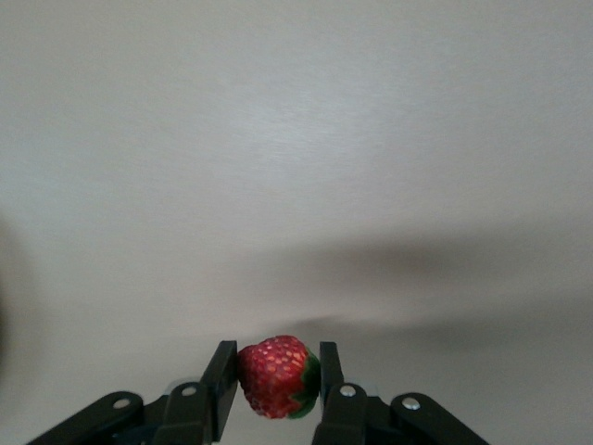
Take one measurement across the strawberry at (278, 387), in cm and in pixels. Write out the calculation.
Physical size: about 3.1 cm
Opposite edges: (278, 336), (278, 418)
Size in pixels = 418 - 336 = 82 px
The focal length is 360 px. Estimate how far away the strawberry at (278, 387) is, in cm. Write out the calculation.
Depth = focal length * physical size / size in pixels = 360 * 3.1 / 82 = 13.6 cm
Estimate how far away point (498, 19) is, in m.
0.180
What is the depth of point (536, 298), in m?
0.190
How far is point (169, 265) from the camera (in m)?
0.220
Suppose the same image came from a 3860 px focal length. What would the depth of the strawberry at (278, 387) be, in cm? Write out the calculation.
Depth = focal length * physical size / size in pixels = 3860 * 3.1 / 82 = 145.9 cm
